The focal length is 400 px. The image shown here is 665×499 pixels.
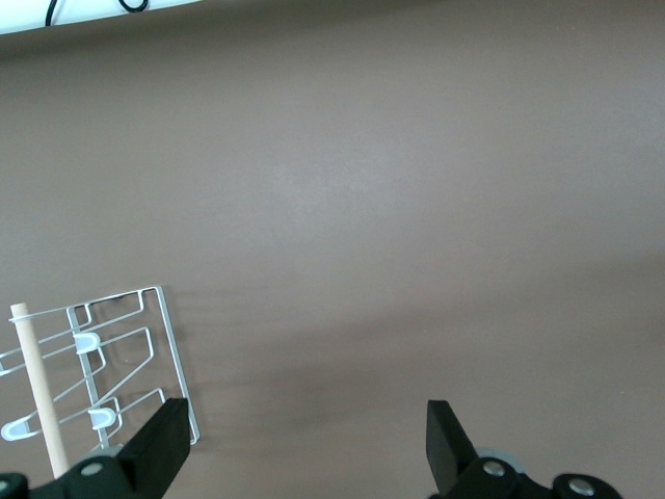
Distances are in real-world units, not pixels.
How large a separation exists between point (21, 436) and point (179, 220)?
0.972 feet

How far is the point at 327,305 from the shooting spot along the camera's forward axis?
562 millimetres

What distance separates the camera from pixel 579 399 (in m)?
0.564

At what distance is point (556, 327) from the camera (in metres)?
0.561

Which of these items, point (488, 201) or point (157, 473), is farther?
point (488, 201)

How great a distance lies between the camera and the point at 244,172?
0.557 metres

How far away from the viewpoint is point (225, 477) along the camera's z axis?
57.2 centimetres

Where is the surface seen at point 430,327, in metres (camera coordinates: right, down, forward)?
(0.133, 0.103, 0.562)

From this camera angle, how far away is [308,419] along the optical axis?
1.864 ft

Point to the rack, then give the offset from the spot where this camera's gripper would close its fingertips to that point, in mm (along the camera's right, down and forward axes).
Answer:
(126, 359), offset (-286, 86, 401)

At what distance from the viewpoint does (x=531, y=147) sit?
55.2 centimetres

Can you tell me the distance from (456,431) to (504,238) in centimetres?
48.2

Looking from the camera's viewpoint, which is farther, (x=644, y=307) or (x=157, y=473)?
(x=644, y=307)

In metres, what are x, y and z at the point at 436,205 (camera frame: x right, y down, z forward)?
(0.140, -0.067, 0.556)

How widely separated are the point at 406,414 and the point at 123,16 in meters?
0.680

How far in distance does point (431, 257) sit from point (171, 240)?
363mm

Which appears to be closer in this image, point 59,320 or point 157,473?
point 157,473

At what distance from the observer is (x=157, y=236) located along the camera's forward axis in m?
0.561
